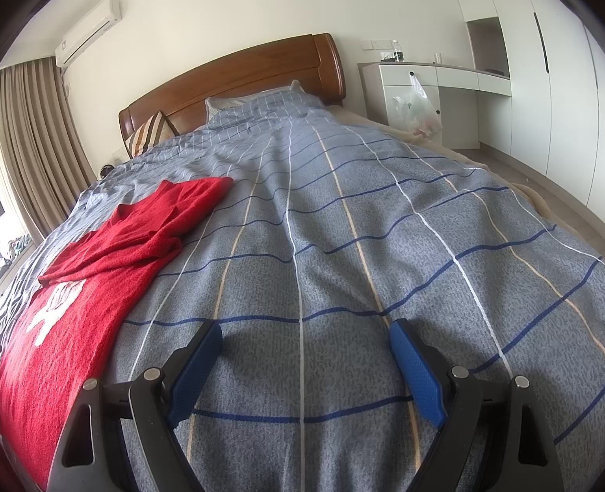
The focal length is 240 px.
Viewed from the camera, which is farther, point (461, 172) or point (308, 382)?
point (461, 172)

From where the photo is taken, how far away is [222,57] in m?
1.277

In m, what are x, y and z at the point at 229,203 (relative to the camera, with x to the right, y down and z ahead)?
(-0.080, -0.047, 0.255)

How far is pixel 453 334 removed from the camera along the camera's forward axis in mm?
78

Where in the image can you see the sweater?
(92, 271)

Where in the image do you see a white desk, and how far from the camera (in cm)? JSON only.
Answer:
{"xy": [427, 78], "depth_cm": 109.1}

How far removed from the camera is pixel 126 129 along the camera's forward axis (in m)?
1.453

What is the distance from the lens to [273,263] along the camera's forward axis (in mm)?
150

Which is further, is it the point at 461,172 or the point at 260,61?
the point at 260,61

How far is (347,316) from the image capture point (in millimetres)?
104

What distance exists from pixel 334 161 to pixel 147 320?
0.220 metres

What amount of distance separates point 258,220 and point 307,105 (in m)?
1.094

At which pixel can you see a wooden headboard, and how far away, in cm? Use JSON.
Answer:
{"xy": [230, 78], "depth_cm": 135.6}

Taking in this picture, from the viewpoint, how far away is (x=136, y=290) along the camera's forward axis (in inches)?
5.98

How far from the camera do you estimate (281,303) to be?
123 millimetres

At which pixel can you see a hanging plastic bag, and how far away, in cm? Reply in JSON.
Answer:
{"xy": [419, 105], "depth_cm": 116.6}

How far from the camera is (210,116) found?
4.382 ft

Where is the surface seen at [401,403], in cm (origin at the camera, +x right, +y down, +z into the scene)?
(3.6, 5.7, 6.9)

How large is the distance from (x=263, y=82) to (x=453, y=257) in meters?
1.749

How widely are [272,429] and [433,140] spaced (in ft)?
5.552

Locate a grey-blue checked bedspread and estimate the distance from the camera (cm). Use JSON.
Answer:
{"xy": [360, 232], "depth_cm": 15.2}

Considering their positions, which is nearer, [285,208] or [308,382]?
[308,382]
